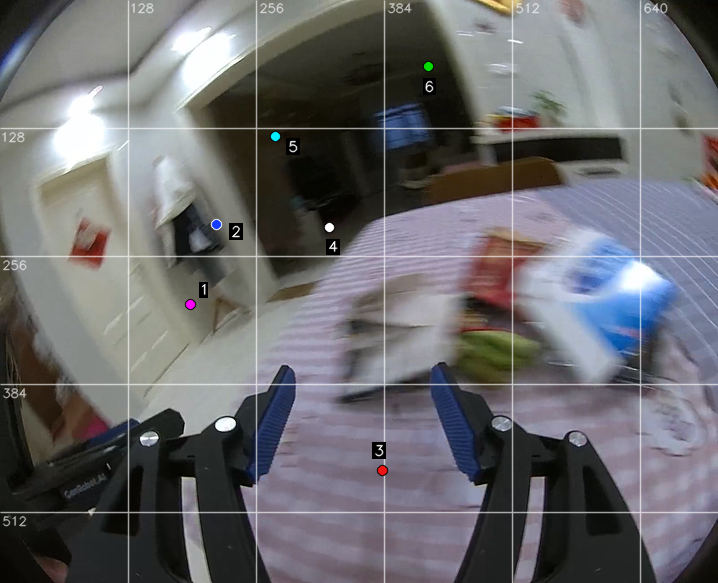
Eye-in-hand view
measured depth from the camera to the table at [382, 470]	0.17 metres.
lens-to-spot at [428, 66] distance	3.62 metres.
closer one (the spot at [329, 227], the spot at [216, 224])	The spot at [216, 224].
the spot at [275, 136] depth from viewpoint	3.42 metres.
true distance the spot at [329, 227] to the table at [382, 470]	4.36 metres.
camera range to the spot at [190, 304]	2.33 metres.
